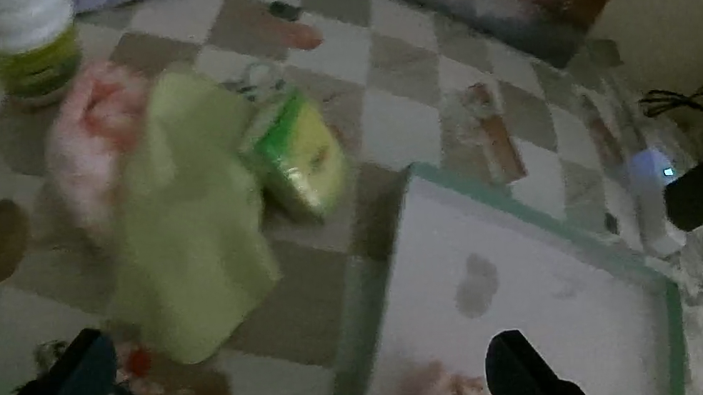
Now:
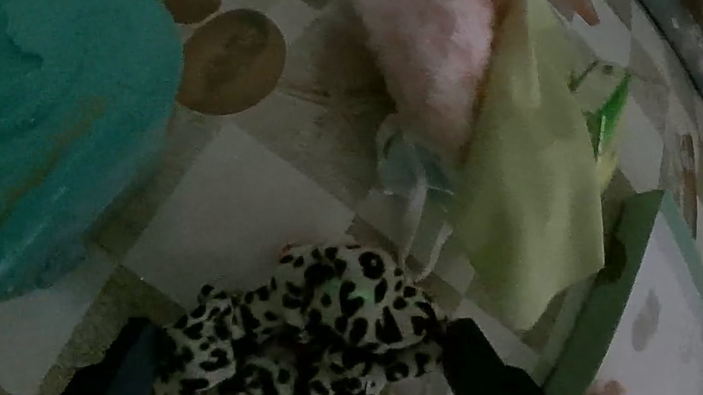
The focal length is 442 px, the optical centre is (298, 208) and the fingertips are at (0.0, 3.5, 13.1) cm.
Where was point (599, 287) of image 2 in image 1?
[375, 283]
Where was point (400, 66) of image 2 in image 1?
[68, 205]
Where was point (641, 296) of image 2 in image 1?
[457, 267]
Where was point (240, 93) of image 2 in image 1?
[8, 262]
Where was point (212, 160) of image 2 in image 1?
[2, 315]
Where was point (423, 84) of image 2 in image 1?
[77, 214]
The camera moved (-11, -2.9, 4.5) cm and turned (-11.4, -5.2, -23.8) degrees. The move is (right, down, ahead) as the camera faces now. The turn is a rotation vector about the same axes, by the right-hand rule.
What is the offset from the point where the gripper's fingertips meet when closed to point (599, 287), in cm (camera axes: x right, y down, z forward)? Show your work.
Same point in image 1: (375, 283)
Lens distortion: too large to triangulate
Estimated depth ≈ 19.8 cm
Right of the camera ≈ 16.5 cm
Down from the camera ≈ 4.3 cm
From the fingertips = (right, down, depth) - fingertips = (16.5, 4.3, 19.8) - (0.0, 3.5, 13.1) = (16.5, 0.8, 6.7) cm
Between the fingers? no
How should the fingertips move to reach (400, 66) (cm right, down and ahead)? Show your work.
Same point in image 1: (68, 205)
Lens distortion: too large to triangulate
Estimated depth ≈ 14.3 cm
Right of the camera ≈ 3.5 cm
Down from the camera ≈ -4.9 cm
From the fingertips = (right, down, depth) - fingertips = (3.5, -4.9, 14.3) - (0.0, 3.5, 13.1) = (3.5, -8.4, 1.2) cm
Between the fingers? no
